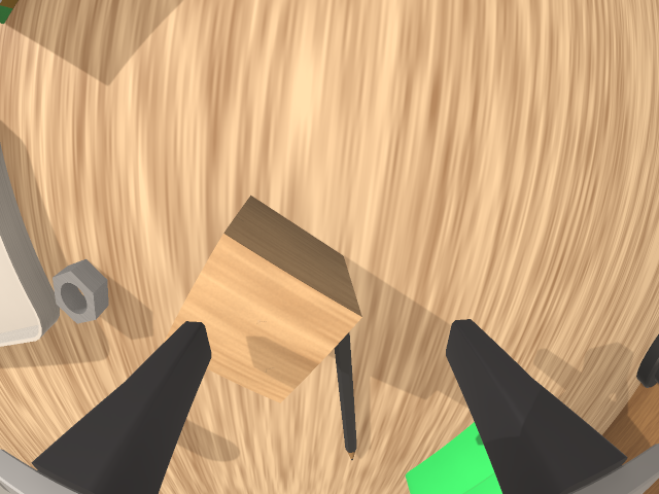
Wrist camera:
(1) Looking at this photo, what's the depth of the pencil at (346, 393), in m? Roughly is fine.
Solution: It's roughly 0.15m from the lens.
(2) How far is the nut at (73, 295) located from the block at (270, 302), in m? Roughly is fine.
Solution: I get 0.12m.
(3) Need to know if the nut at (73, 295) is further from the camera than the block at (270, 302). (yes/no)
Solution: yes
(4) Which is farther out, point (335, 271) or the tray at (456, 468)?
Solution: The tray at (456, 468), by depth.
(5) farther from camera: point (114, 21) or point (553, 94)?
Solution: Point (553, 94) is further.
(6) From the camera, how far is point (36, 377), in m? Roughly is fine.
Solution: That's 0.15m.
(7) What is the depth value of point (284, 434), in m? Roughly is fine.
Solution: It's roughly 0.17m from the lens.
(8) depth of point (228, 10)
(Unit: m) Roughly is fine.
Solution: Estimated at 0.09m.
